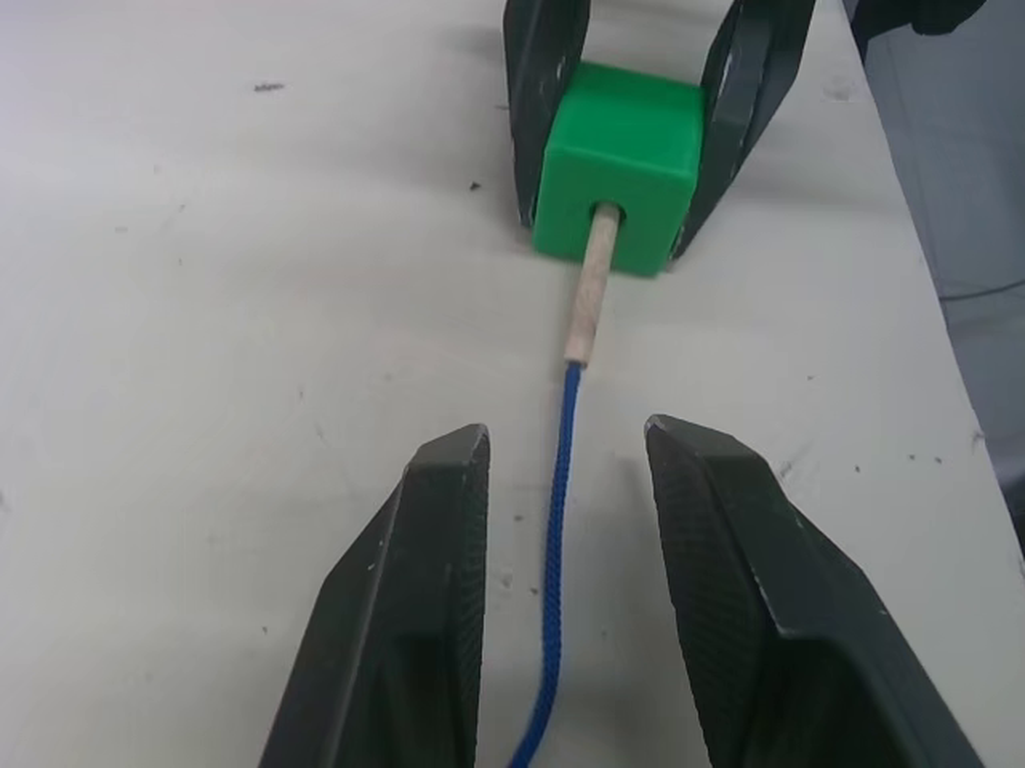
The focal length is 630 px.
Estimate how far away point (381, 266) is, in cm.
13.3
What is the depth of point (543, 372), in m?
0.12
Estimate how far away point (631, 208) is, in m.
0.12
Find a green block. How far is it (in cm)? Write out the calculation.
Position in the image: (625, 143)
Edges: (545, 152), (695, 186)
Apparent size = √((695 - 545)² + (186 - 152)²) = 154 px
True size ≈ 2.8 cm
Distance = focal length × true size / apparent size = 630 × 2.8 / 154 = 11.5 cm
